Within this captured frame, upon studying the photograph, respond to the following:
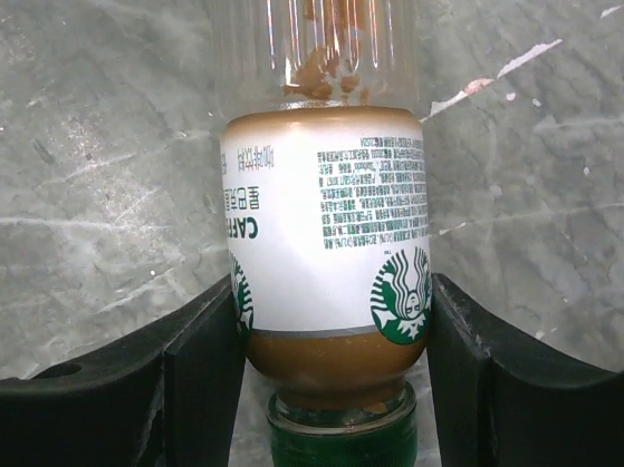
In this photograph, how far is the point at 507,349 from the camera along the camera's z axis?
83 millimetres

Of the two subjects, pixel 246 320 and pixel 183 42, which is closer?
pixel 246 320

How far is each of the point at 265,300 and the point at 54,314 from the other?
3.30 inches

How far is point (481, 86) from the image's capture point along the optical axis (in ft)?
0.503

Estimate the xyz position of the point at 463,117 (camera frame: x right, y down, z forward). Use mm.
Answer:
(50, -38, 154)

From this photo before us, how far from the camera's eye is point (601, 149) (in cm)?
15.4

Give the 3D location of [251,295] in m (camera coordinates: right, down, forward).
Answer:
(-0.014, 0.015, 0.118)

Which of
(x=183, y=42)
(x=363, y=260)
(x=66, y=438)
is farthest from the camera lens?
(x=183, y=42)

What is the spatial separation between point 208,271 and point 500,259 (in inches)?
3.79

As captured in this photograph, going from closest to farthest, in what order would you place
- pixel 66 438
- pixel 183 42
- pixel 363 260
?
1. pixel 66 438
2. pixel 363 260
3. pixel 183 42

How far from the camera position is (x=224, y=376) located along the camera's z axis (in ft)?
0.403

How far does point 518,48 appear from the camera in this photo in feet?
0.499

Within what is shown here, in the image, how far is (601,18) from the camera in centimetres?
15.1

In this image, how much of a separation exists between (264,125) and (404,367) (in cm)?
6.7

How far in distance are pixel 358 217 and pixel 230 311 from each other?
0.042m

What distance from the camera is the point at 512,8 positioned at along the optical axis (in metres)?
0.151

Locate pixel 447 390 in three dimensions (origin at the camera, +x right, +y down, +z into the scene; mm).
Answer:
(33, 38, 116)

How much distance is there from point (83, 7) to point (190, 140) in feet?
0.169

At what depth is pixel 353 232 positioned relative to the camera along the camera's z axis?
0.110 metres

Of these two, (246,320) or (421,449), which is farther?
(421,449)

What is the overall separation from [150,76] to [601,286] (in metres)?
0.164

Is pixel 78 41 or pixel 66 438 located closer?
pixel 66 438

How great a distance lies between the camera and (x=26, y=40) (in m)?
0.155
